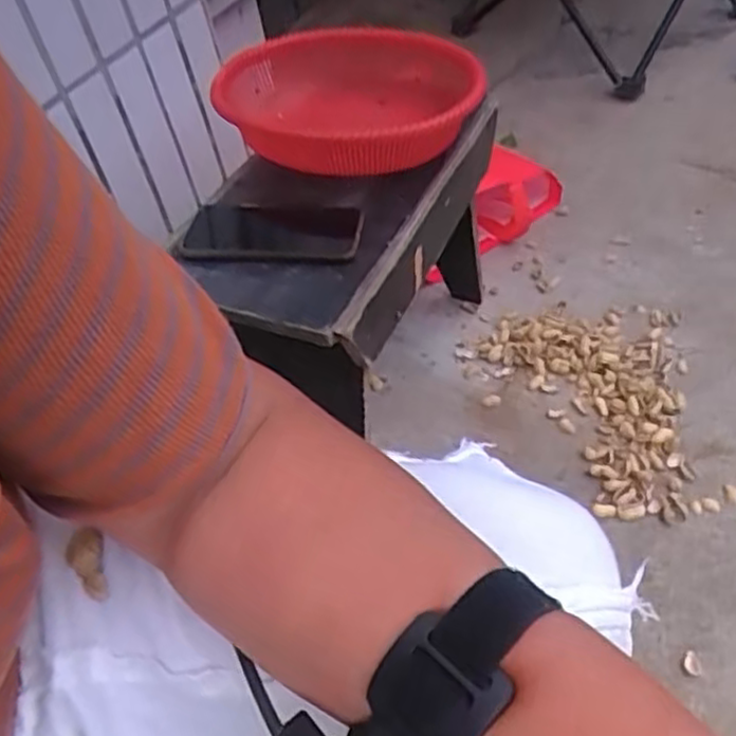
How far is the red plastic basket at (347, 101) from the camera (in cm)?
88.8
